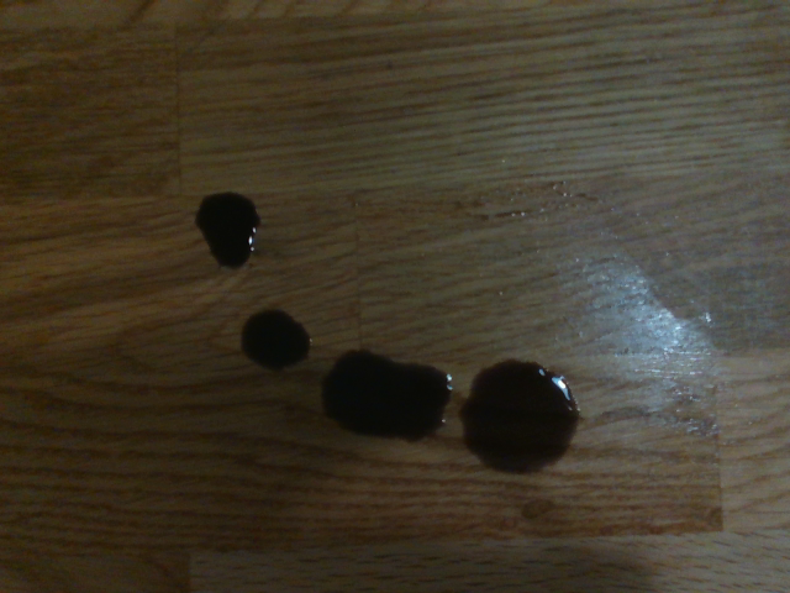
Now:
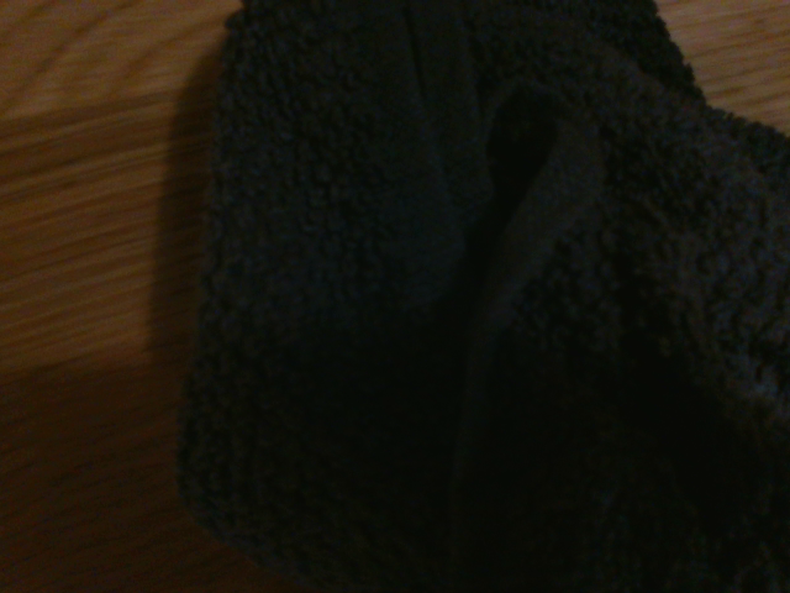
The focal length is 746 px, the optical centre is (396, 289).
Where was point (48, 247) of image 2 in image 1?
[376, 104]
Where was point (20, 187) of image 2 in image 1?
[365, 57]
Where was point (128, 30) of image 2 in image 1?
out of view
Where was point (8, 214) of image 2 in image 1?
[353, 75]
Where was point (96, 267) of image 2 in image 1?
[407, 124]
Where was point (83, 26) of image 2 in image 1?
out of view
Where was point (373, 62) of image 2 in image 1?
out of view
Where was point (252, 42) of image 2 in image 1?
out of view
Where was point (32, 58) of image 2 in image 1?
out of view
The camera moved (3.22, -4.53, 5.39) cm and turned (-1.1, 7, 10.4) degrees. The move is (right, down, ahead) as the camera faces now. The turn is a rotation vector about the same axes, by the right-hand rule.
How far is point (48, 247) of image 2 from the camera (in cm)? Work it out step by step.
In image 1: (376, 104)
Lens distortion: small
Without the rotation = (376, 104) rotated by (1.1, -7, -10.4) degrees = (249, 101)
Disparity in x = 249 - 48 = 201 px
Pixels from centre = 249 - 396 = -147 px
Depth = (focal length * move right - pixels from centre * move ahead) / disparity = (746 * 3.22 - (-147) * 5.39) / 201 = (2402.12 - (-792.33)) / 201 = 3194.45 / 201 = 15.9 cm
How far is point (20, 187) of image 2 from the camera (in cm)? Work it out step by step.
In image 1: (365, 57)
Lens distortion: small
Without the rotation = (365, 57) rotated by (1.1, -7, -10.4) degrees = (229, 55)
Disparity in x = 229 - 20 = 209 px
Pixels from centre = 229 - 396 = -167 px
Depth = (focal length * move right - pixels from centre * move ahead) / disparity = (746 * 3.22 - (-167) * 5.39) / 209 = (2402.12 - (-900.13)) / 209 = 3302.25 / 209 = 15.8 cm
